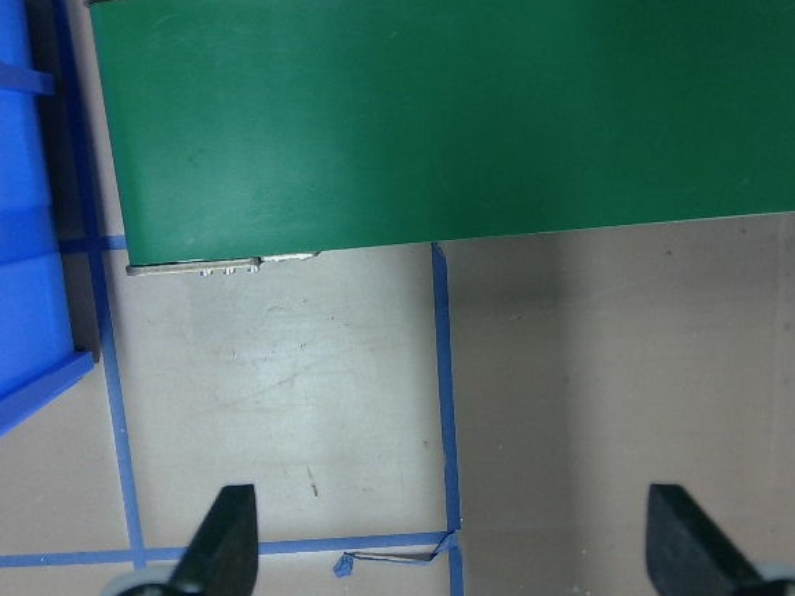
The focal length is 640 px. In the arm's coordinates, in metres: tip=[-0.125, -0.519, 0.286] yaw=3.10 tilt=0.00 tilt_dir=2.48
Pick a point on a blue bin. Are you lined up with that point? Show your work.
Blue bin: at (20, 358)
Going straight down, the gripper lands at: (427, 301)
Offset right in the image: about -0.248 m
Offset up in the image: about -0.017 m
Image right, in the arm's axes = (cos(yaw), sin(yaw)) = (cos(3.10), sin(3.10)) = (-0.999, 0.042)
Image up, in the arm's axes = (-sin(yaw), cos(yaw)) = (-0.042, -0.999)
Move = offset right * image right + offset up * image up = -0.248 * (-0.999, 0.042) + (-0.017) * (-0.042, -0.999) = (0.248, 0.007) m
Target = tip + move = (-0.125, -0.519) + (0.248, 0.007) = (0.123, -0.512) m
Distance to move = sqrt(0.248^2 + 0.007^2) = 0.248 m
Lined up (within 0.02 m)? 0.248 >= 0.02, so no
